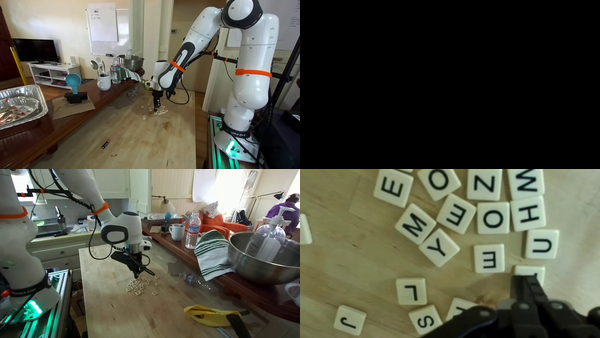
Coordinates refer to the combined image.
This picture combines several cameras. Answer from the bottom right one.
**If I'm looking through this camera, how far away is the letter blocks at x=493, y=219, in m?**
That's 0.165 metres.

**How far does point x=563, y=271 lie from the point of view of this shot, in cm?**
17.6 centimetres, roughly.

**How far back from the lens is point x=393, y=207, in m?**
Roughly 0.172 metres from the viewpoint.

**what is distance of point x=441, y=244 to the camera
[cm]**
It's roughly 17.3 centimetres from the lens.

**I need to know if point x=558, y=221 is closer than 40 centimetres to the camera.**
Yes.

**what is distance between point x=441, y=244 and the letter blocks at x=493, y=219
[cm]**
About 3.5 centimetres apart.

